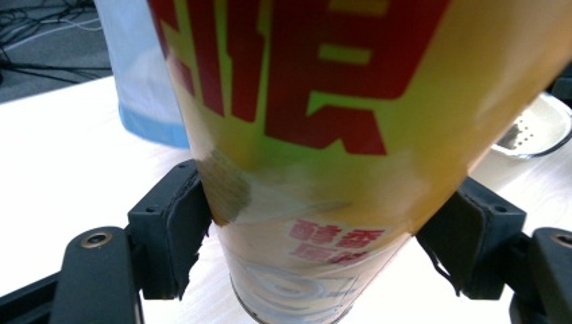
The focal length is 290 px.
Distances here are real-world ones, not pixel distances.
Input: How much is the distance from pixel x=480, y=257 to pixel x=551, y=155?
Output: 0.527 m
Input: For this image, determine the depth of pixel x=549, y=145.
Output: 0.295 m
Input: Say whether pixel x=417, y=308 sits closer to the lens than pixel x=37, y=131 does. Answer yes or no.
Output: Yes
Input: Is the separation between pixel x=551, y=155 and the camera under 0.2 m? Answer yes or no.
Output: No
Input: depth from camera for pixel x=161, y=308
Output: 0.270 m
